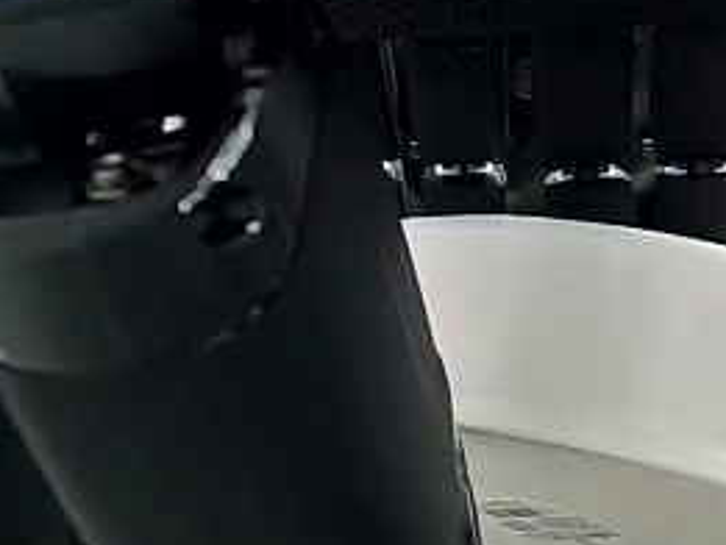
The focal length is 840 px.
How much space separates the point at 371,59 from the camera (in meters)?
0.070

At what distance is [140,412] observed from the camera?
0.211 feet

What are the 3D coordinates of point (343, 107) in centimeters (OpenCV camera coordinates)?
(-0.2, -1.3, 6.4)

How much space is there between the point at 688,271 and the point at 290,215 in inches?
2.91

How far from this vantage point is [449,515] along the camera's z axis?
3.18 inches

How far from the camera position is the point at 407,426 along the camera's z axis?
0.073 meters

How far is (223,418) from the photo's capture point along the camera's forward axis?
6.5 centimetres

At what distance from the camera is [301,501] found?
0.234 feet

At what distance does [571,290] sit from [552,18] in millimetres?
58

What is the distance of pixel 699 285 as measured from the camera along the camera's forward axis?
4.47 inches

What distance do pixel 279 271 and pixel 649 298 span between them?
0.236ft

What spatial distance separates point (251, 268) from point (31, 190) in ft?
0.053

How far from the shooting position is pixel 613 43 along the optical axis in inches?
4.12

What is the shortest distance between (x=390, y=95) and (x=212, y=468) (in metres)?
0.061

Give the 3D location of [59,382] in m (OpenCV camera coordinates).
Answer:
(-0.021, 0.008, 0.063)

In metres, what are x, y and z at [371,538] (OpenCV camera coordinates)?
(0.001, 0.023, 0.075)

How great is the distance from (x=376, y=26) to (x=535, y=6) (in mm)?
13

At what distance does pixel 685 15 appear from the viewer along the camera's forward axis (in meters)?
0.065
